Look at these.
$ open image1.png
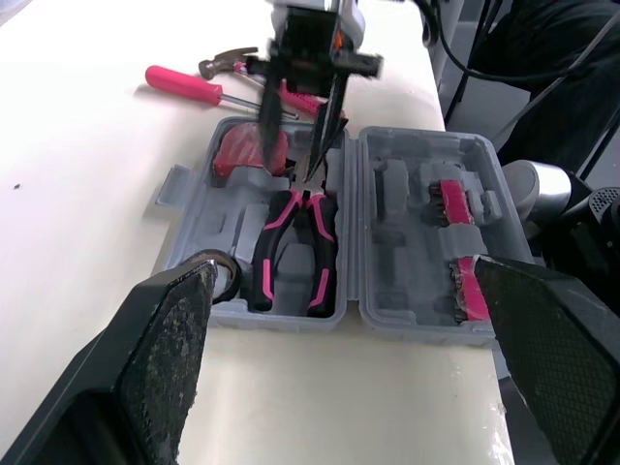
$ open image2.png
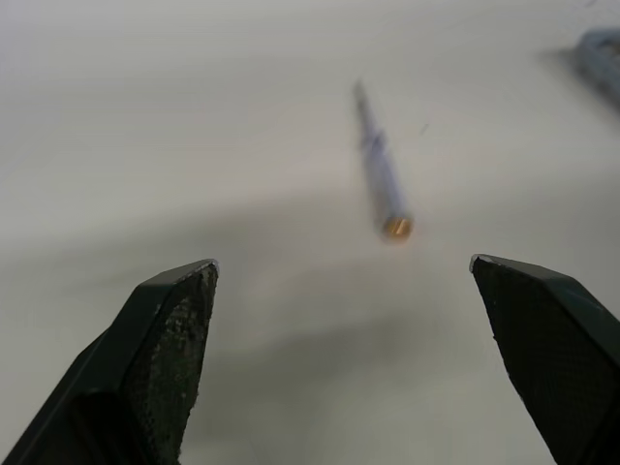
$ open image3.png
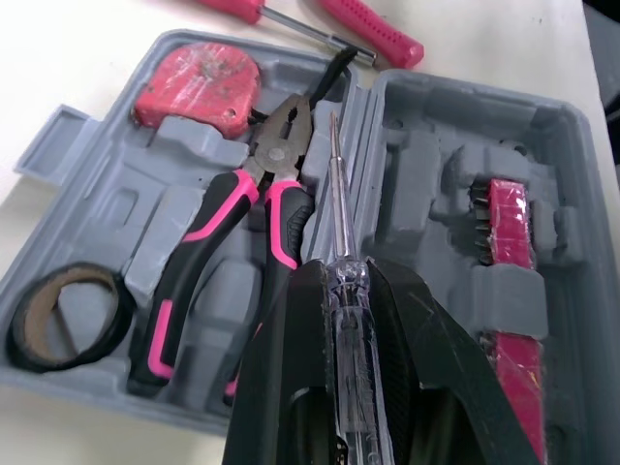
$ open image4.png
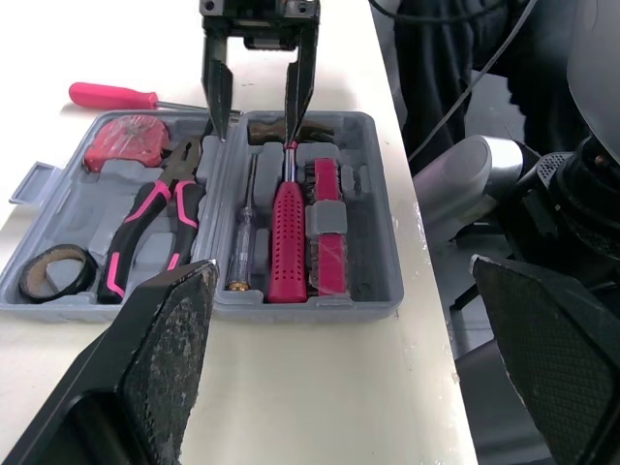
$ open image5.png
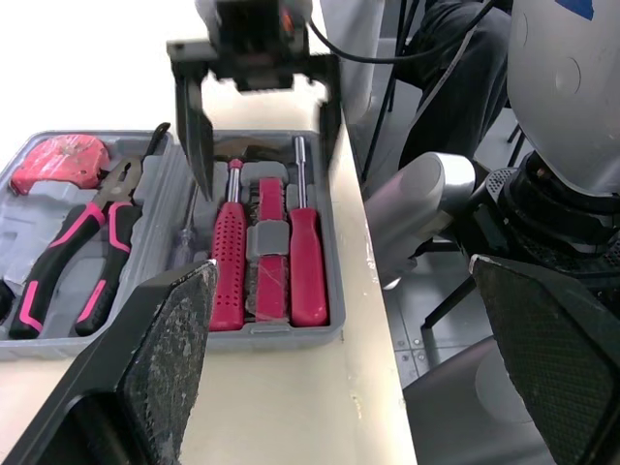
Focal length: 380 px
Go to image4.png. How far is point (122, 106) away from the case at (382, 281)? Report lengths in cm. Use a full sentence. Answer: From point (122, 106) to the case at (382, 281) it is 29.2 centimetres.
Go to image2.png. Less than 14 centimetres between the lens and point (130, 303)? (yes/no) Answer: yes
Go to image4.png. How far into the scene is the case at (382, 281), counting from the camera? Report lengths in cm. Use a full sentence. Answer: The estimated depth of the case at (382, 281) from the camera is 23.4 centimetres.
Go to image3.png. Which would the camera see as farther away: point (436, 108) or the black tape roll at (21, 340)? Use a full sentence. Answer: Checking point (436, 108) against the black tape roll at (21, 340), the farther from the camera turns out to be point (436, 108).
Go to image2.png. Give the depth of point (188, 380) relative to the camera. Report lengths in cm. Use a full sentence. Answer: The range from the camera to point (188, 380) is 7.8 centimetres.
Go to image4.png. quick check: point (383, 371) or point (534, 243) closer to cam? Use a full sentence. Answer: Comparing point (383, 371) with point (534, 243), the nearer to the camera is point (383, 371).
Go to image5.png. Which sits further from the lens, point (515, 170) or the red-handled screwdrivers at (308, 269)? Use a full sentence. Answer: Looking at the red-handled screwdrivers at (308, 269) and point (515, 170), the one further back is point (515, 170).
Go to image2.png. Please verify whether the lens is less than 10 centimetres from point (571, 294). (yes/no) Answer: yes
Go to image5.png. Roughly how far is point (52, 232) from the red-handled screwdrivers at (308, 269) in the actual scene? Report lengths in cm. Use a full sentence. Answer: The distance of point (52, 232) from the red-handled screwdrivers at (308, 269) is about 17.4 centimetres.
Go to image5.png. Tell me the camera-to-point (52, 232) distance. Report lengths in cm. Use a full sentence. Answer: Relative to the camera, point (52, 232) sits at a depth of 25.2 centimetres.
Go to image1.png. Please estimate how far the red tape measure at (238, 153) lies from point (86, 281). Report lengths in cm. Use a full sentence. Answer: As the crow flies, the red tape measure at (238, 153) to point (86, 281) is 14.6 centimetres.
